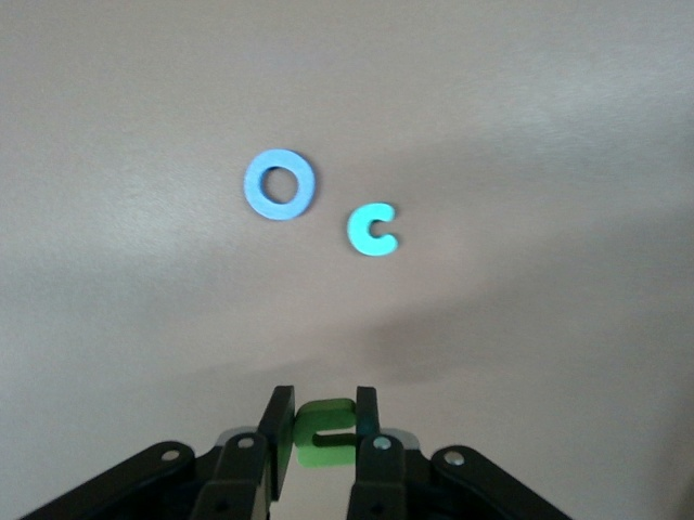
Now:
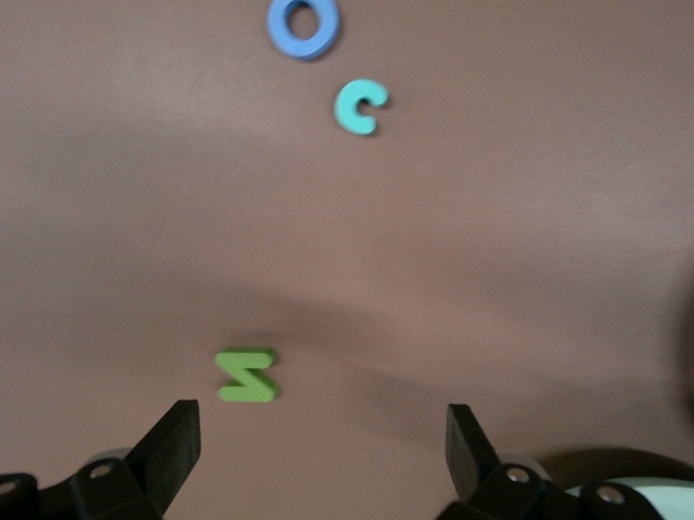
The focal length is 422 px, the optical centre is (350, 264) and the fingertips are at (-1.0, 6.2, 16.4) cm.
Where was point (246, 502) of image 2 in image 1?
out of view
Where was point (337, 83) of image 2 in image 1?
[341, 217]
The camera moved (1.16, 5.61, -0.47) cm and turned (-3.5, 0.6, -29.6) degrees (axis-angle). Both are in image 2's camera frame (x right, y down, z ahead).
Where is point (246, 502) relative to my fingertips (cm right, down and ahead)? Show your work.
In image 1: out of view, so can't triangulate
Depth: about 26.0 cm
Right of the camera: about -6.5 cm
Down from the camera: about 14.8 cm
From the fingertips = (right, down, depth) - fingertips = (-6.5, 14.8, 26.0) - (-1.0, 6.2, 16.4) = (-5.5, 8.6, 9.6) cm
Would closing now pinch that exact spot? no
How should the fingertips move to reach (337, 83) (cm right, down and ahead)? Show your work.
In image 1: (341, 217)
Lens distortion: small
Without the rotation = (341, 217) rotated by (3.5, -0.6, 29.6) degrees = (368, 192)
Parallax in y = 192 - 83 = 109 px
Pixels from centre = 192 - 264 = -72 px
Depth = (focal length * move down - pixels from centre * move ahead) / parallax = (422 * 5.61 - (-72) * (-0.47)) / 109 = (2367.42 - 33.84) / 109 = 2333.58 / 109 = 21.4 cm
Right of the camera = (x - centre x) * depth / focal length = (337 - 350) * 21.4 / 422 = -0.7 cm
Down from the camera = (y - centre y) * depth / focal length = (83 - 264) * 21.4 / 422 = -9.2 cm
From the fingertips = (right, down, depth) - fingertips = (-0.7, -9.2, 21.4) - (-1.0, 6.2, 16.4) = (0.3, -15.4, 5.0) cm
Would closing now pinch that exact spot? no
